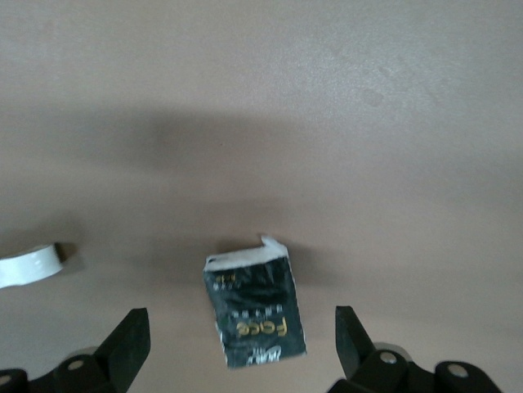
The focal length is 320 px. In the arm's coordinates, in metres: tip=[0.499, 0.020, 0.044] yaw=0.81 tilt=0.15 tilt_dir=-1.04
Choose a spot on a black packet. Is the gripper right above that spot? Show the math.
Black packet: at (255, 315)
Spot straight below the gripper: (245, 291)
Offset right in the picture ≈ 0.005 m
Offset up in the picture ≈ -0.016 m
Picture right, in the arm's axes = (cos(yaw), sin(yaw)) = (cos(0.81), sin(0.81)) = (0.689, 0.724)
Picture up, in the arm's axes = (-sin(yaw), cos(yaw)) = (-0.724, 0.689)
Move = offset right × picture right + offset up × picture up = 0.005 × (0.689, 0.724) + (-0.016) × (-0.724, 0.689) = (0.015, -0.007) m
New position = tip + move = (0.499, 0.020) + (0.015, -0.007) = (0.514, 0.013) m
Length of the move = √(0.015² + (-0.007)²) = 0.017 m
Lined up (within 0.02 m)? 0.017 < 0.02, so yes
